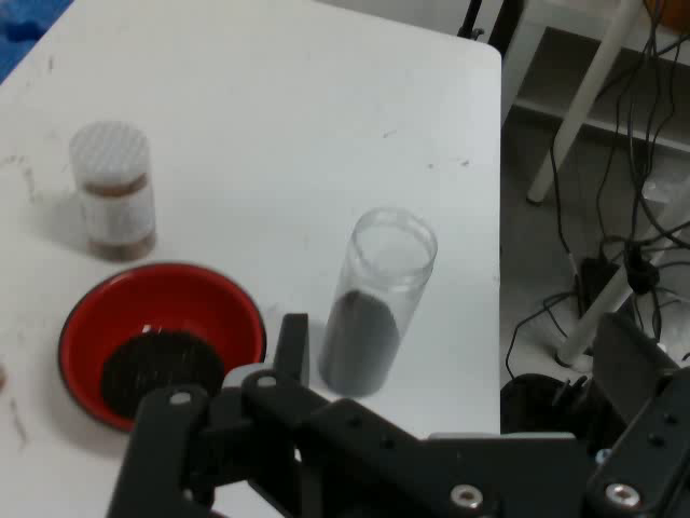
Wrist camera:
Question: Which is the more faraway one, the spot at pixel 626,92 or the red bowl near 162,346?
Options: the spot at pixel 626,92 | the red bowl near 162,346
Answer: the spot at pixel 626,92

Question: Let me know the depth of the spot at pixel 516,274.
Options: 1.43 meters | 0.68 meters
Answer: 1.43 meters

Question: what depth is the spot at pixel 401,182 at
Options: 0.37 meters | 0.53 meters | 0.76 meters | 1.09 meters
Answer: 0.76 meters

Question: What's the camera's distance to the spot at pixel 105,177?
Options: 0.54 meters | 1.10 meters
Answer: 0.54 meters

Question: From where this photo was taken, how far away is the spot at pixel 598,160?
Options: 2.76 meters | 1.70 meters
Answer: 1.70 meters

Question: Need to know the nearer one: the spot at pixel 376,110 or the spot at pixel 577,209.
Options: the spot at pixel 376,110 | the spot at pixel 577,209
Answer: the spot at pixel 376,110

